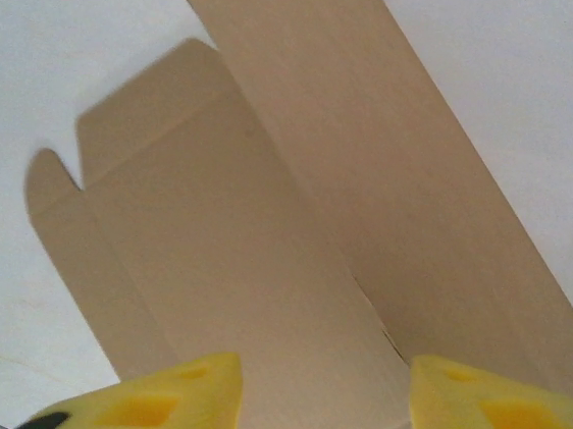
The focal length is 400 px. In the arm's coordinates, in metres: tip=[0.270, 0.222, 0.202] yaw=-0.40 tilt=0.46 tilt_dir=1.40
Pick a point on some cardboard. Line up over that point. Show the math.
Cardboard: at (192, 250)
Where the gripper would land: (354, 272)
Error right in the image ~ -0.118 m
Error up in the image ~ 0.014 m
Image right, in the arm's axes = (cos(yaw), sin(yaw)) = (cos(-0.40), sin(-0.40)) = (0.921, -0.389)
Image up, in the arm's axes = (-sin(yaw), cos(yaw)) = (0.389, 0.921)
Move = error right * image right + error up * image up = -0.118 * (0.921, -0.389) + 0.014 * (0.389, 0.921) = (-0.103, 0.059) m
New position = tip + move = (0.270, 0.222) + (-0.103, 0.059) = (0.167, 0.281) m
Length of the move = sqrt((-0.103)**2 + 0.059**2) = 0.119 m
Lined up already (within 0.02 m)? 0.119 >= 0.02, so no
